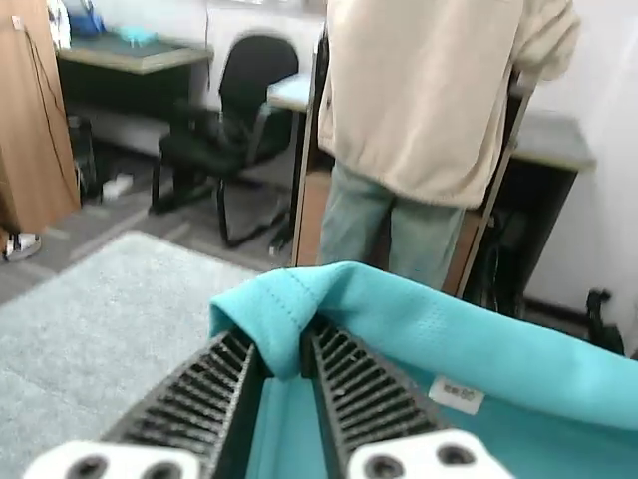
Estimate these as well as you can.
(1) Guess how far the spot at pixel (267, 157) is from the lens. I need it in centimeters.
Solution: 201.0 centimeters, roughly.
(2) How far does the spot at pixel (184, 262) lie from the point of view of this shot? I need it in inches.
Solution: It's 27.3 inches away.
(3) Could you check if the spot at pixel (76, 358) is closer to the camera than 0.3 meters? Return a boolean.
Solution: false
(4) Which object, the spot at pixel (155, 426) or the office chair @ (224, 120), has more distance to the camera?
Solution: The office chair @ (224, 120) is deeper.
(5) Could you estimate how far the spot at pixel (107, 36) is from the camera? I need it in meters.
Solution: Maybe 2.295 meters.
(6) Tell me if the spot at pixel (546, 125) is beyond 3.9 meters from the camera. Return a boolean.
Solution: false
